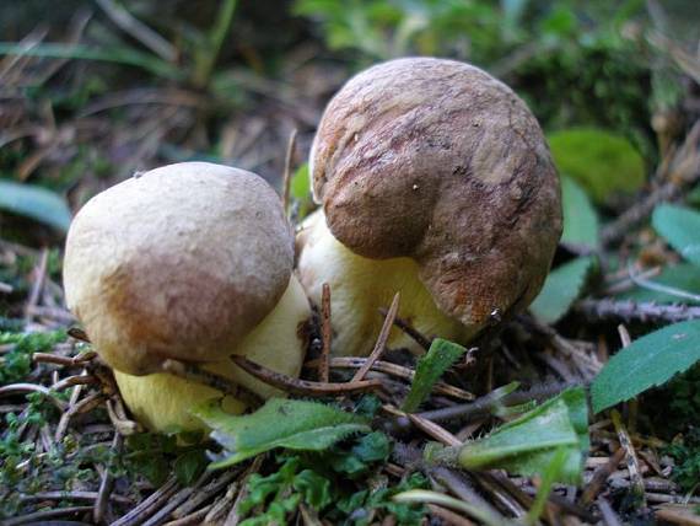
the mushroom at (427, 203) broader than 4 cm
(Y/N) Y.
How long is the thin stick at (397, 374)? About 4.1 cm.
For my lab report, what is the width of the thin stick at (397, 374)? It's about 0.3 cm across.
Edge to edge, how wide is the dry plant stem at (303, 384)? I'd estimate 0.3 cm.
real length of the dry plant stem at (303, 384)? Estimated 3.4 cm.
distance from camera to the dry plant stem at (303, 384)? Estimated at 21.2 cm.
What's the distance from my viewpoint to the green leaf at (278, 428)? Around 19.5 cm.
